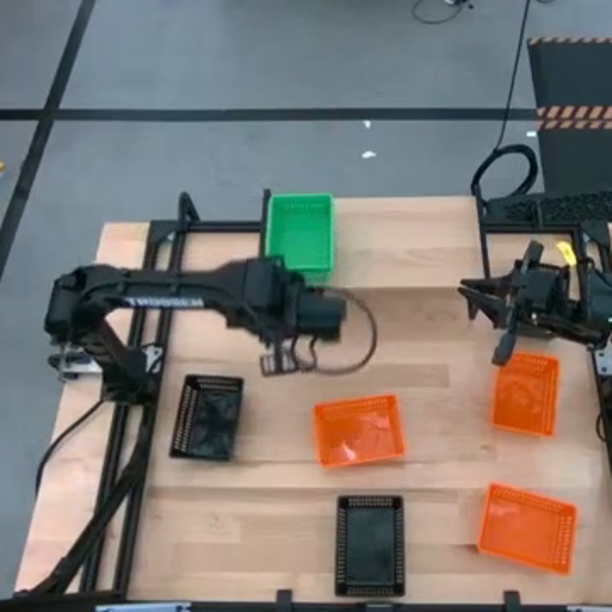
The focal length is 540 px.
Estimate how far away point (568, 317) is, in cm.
72.8
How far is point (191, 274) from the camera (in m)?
0.649
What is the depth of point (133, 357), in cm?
91.0
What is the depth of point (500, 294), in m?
0.790
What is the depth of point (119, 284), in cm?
63.7
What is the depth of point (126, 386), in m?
0.904
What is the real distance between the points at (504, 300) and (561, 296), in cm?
7.8
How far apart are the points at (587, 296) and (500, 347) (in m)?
0.125
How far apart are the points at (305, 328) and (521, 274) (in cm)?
31.0
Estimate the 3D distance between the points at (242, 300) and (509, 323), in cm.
36.4
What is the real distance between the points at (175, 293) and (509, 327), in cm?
43.8
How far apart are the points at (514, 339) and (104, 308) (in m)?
0.514
